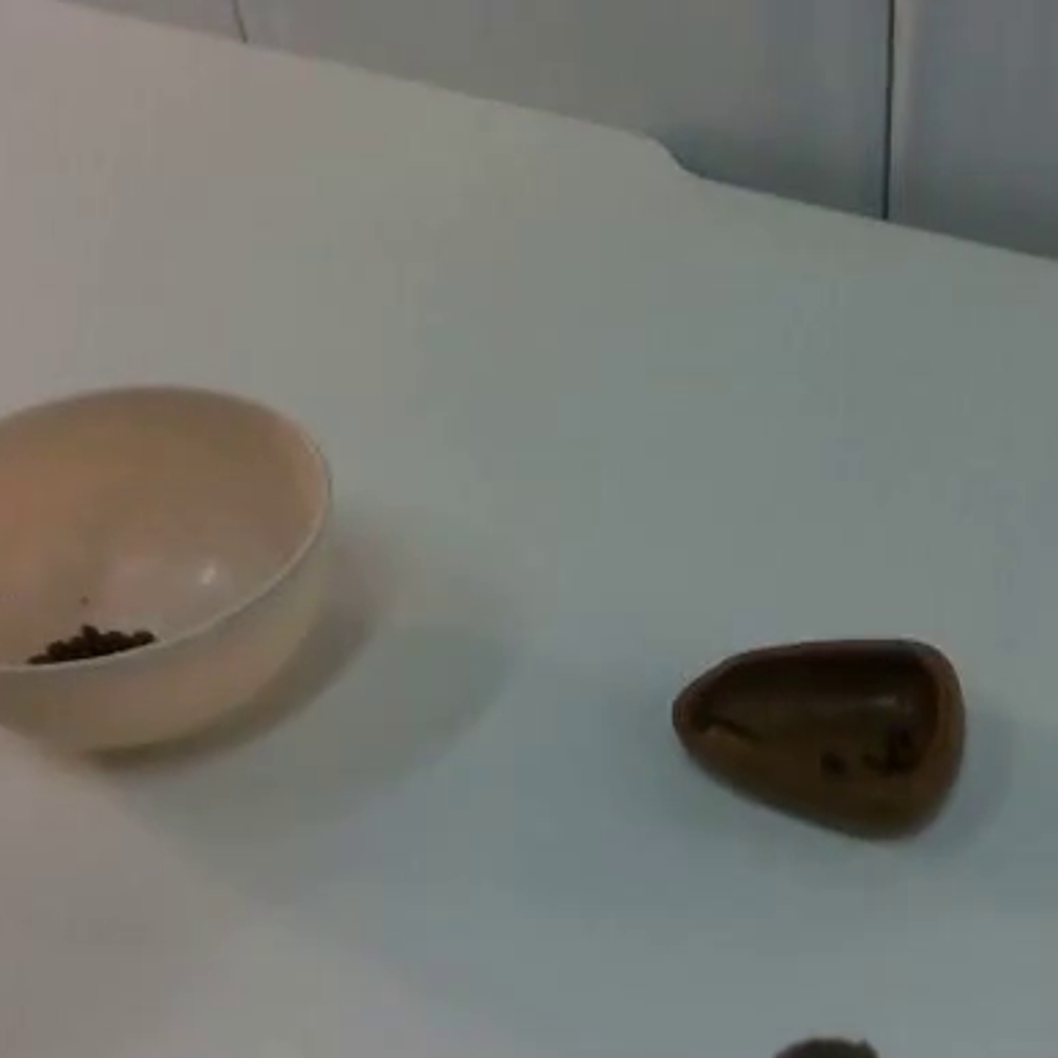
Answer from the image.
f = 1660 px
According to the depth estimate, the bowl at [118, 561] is 0.610m from the camera.
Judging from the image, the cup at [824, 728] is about 0.092m long.
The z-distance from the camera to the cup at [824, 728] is 0.549m.
